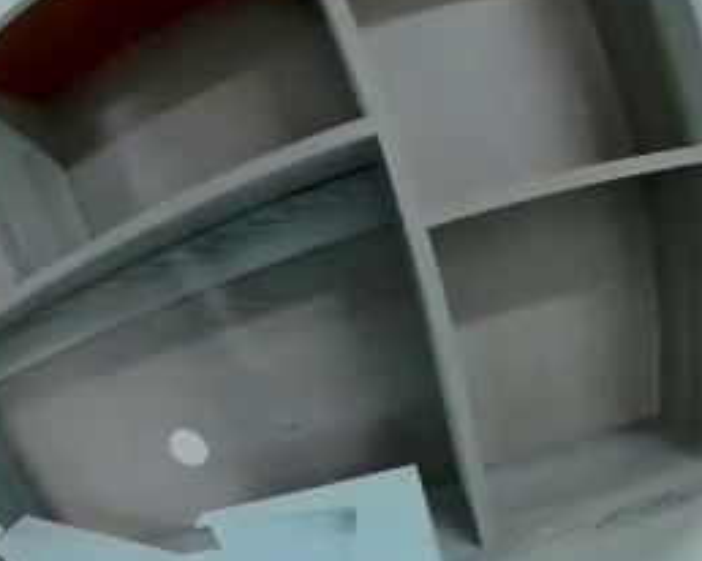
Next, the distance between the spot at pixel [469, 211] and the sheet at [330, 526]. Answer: Approximately 29.1 cm
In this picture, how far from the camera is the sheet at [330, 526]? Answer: Approximately 33.1 cm
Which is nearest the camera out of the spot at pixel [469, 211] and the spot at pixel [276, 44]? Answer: The spot at pixel [469, 211]
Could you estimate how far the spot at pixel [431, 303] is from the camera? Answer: Approximately 27.7 cm
